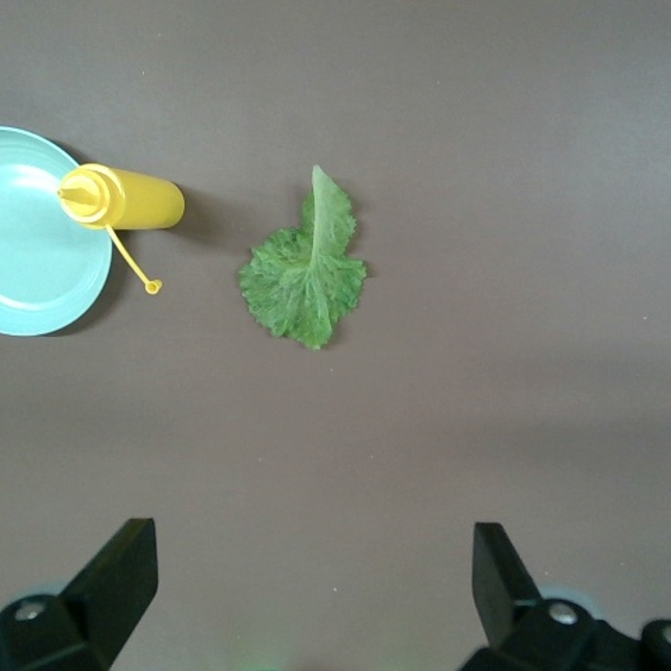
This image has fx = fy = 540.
Question: The yellow squeeze bottle at pixel (102, 196) left of the gripper?
Answer: Yes.

Question: fingertips to the yellow squeeze bottle at pixel (102, 196), forward component along the gripper's pointing direction only (centimetres)?
Answer: 24 cm.

